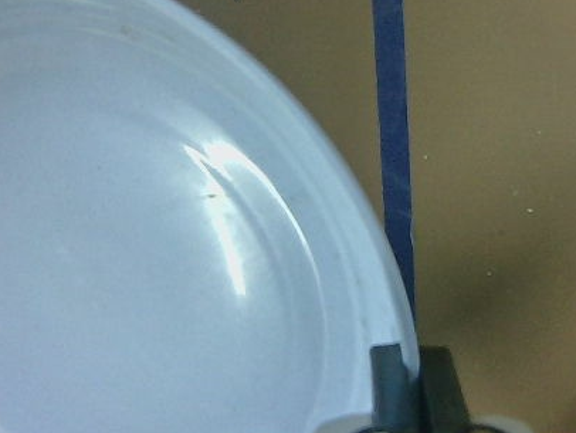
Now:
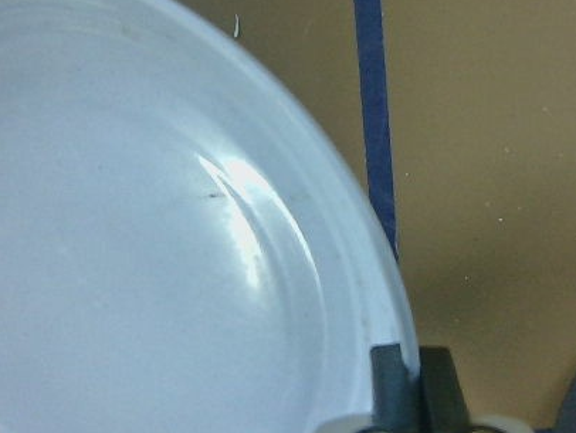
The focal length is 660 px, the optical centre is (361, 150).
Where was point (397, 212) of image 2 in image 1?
[414, 199]
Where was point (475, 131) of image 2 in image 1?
[505, 110]
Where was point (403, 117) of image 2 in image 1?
[423, 92]
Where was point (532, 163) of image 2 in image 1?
[568, 148]
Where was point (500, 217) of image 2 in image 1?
[528, 208]
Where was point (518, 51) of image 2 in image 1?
[556, 20]
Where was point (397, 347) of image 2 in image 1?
on the gripper
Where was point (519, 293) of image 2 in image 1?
[548, 291]
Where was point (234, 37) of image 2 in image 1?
out of view
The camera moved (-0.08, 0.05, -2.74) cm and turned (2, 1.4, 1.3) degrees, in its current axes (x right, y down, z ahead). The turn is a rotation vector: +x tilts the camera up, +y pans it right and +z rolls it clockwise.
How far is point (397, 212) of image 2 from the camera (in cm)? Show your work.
In image 1: (414, 199)
Lens distortion: small
With the camera's turn undone = (414, 199) rotated by (-2, -1.4, -1.3) degrees = (399, 221)
Parallax in y = 221 − 212 = 9 px, too small to triangulate
Depth by eye ≈ 25.7 cm
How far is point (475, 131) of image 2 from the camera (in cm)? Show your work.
In image 1: (505, 110)
Lens distortion: small
With the camera's turn undone = (505, 110) rotated by (-2, -1.4, -1.3) degrees = (487, 130)
Parallax in x = 487 − 475 = 12 px
Pixels from centre = 487 − 361 = 126 px
Depth = (focal length × move right − pixels from centre × move ahead) ÷ parallax = (660 × (-0.08) − 126 × (-2.74)) ÷ 12 = (-52.8 − (-345.24)) ÷ 12 = 292.44 ÷ 12 = 24.4 cm
